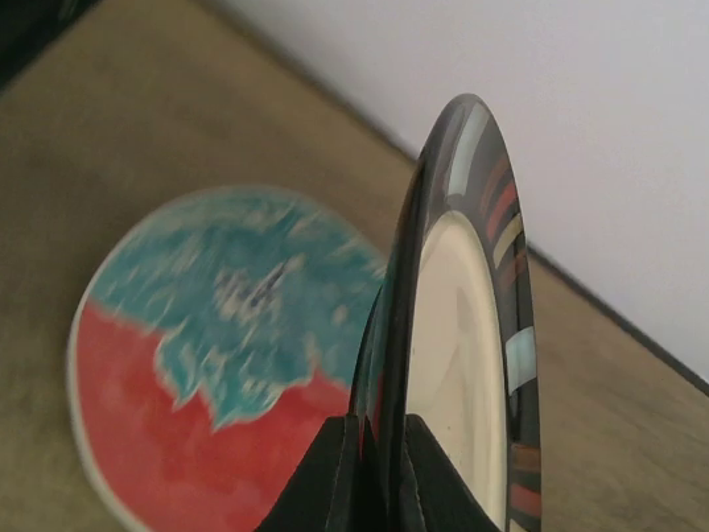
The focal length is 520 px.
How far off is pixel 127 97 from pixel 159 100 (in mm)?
20

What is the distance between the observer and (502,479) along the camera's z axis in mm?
216

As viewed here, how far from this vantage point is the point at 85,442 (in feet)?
0.805

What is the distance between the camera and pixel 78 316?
0.836 ft

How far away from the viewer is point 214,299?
1.017 ft

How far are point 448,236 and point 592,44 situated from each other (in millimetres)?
276

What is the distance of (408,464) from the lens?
0.246ft

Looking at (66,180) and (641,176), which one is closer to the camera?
(66,180)

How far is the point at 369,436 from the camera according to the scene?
0.082 m

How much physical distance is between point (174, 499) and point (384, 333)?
0.229 m

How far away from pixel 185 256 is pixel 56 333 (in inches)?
3.00

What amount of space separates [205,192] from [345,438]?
0.291 meters

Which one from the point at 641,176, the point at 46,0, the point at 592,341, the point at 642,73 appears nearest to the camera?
the point at 46,0

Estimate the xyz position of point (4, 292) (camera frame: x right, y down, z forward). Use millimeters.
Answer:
(-177, 13, 266)

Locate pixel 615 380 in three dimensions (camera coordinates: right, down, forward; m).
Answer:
(0.278, 0.122, 0.539)

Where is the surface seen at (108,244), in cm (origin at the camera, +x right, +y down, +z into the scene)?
(-14.1, -1.2, 30.1)

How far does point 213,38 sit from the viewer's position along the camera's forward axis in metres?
0.392

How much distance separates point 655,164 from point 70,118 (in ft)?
1.445

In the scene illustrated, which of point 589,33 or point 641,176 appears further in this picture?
point 641,176

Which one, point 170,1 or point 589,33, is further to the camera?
point 170,1

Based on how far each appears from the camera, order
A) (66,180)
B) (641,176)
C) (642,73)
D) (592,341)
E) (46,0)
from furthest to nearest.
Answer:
(592,341)
(641,176)
(642,73)
(46,0)
(66,180)

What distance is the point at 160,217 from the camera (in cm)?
29.7

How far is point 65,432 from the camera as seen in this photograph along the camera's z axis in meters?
0.261
